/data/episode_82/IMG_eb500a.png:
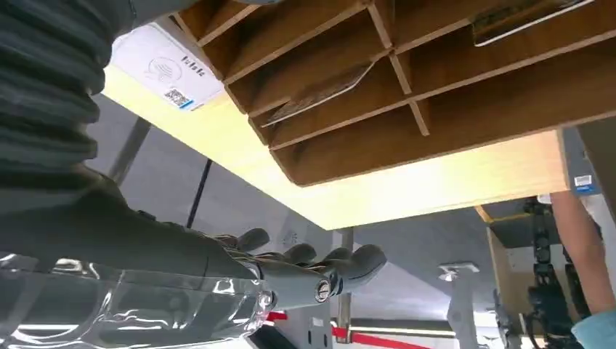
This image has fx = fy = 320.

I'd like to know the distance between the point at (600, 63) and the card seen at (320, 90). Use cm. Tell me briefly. My estimate is 13.3 centimetres.
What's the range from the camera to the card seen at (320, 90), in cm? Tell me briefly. Close to 17.1 centimetres.
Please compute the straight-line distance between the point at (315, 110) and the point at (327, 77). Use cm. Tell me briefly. ~3.4 centimetres
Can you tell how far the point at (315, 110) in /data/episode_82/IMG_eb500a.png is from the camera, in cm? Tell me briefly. 20.8 centimetres.
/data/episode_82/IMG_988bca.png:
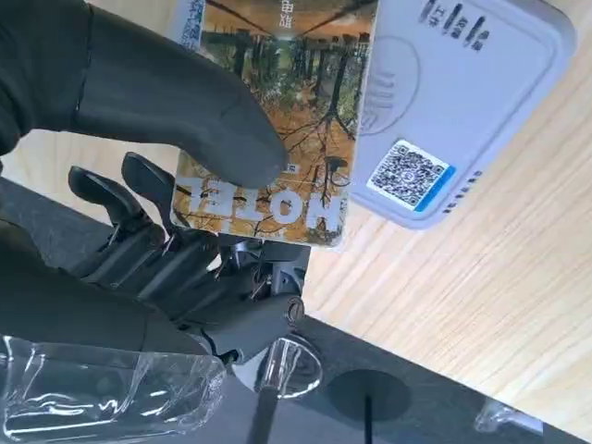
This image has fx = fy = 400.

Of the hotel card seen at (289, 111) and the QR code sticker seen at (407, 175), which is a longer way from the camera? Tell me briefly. Probably the QR code sticker.
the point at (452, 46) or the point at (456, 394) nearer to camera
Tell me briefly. The point at (452, 46) is nearer the lens.
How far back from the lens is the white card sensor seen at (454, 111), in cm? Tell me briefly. It's roughly 13.9 centimetres from the lens.
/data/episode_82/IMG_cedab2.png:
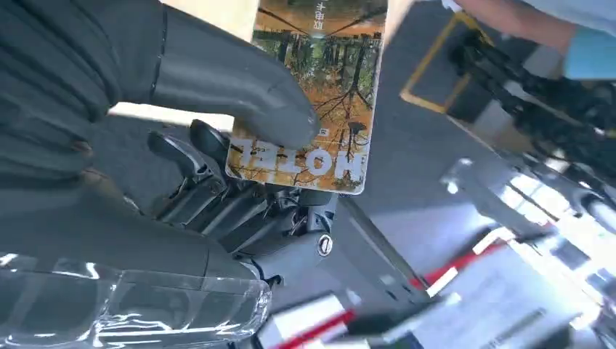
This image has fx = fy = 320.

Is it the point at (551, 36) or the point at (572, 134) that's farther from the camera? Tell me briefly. The point at (572, 134).
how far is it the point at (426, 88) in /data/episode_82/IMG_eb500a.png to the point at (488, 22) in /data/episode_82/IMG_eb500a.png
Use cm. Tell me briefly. Approximately 4.1 centimetres.
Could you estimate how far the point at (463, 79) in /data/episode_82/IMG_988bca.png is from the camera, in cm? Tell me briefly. About 13.3 centimetres.
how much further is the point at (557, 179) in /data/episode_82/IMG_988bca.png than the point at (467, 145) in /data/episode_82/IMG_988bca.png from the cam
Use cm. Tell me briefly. About 3.4 centimetres.
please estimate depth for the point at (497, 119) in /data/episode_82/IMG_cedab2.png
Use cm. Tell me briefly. It's about 273.7 centimetres away.
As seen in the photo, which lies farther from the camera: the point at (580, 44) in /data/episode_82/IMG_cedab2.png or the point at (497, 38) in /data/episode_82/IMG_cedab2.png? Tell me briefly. Farther: the point at (497, 38) in /data/episode_82/IMG_cedab2.png
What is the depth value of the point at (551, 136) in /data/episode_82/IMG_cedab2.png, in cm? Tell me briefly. 162.5 centimetres from the camera.
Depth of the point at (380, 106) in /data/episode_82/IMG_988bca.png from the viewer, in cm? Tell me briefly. It's roughly 14.2 centimetres from the lens.
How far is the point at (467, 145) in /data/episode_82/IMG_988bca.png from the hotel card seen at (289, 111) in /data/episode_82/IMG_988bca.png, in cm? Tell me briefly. Roughly 6.6 centimetres.
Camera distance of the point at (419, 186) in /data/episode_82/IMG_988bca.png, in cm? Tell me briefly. It's about 15.6 centimetres away.
